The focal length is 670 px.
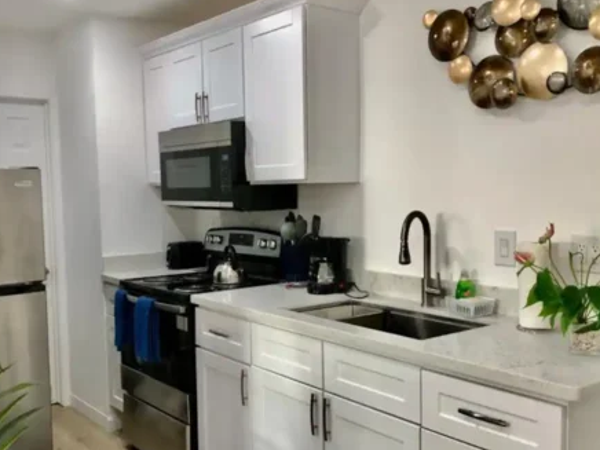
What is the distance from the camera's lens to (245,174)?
321 cm

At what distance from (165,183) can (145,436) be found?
137cm

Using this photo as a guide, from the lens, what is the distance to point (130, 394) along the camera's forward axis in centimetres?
350

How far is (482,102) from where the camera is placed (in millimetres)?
2495

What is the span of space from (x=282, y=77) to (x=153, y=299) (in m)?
1.23

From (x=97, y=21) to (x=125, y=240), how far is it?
1280mm

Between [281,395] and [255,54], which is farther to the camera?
[255,54]

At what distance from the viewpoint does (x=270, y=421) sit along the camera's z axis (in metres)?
2.62

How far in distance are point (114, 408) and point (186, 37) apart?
2141 millimetres

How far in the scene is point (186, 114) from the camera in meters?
3.61

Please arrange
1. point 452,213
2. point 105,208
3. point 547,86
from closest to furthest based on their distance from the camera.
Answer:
point 547,86
point 452,213
point 105,208

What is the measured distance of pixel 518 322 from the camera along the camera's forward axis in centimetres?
230

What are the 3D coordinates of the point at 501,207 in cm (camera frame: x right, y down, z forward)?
(75, -7, 250)

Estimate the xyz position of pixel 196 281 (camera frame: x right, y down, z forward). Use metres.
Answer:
(-0.55, 0.30, 3.49)

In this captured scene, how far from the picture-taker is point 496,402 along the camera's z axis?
1785 mm

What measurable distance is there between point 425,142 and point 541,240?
722mm

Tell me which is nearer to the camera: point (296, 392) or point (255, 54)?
point (296, 392)

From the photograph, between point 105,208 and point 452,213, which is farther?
point 105,208

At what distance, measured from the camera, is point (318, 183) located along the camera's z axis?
10.1ft

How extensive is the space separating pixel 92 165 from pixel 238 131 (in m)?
1.18

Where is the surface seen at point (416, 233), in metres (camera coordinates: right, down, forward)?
(0.49, 0.04, 2.85)

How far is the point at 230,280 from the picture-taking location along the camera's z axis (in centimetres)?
335

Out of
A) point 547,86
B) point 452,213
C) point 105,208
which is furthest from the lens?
point 105,208
